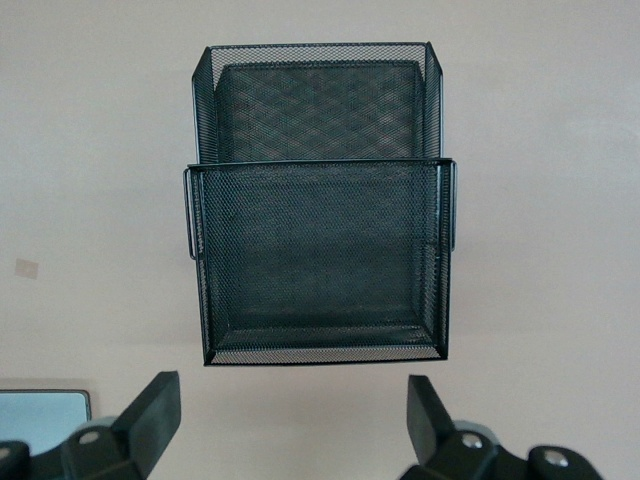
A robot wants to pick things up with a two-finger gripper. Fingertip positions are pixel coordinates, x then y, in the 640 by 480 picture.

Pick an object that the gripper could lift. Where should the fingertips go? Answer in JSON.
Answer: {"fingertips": [[329, 141], [331, 186]]}

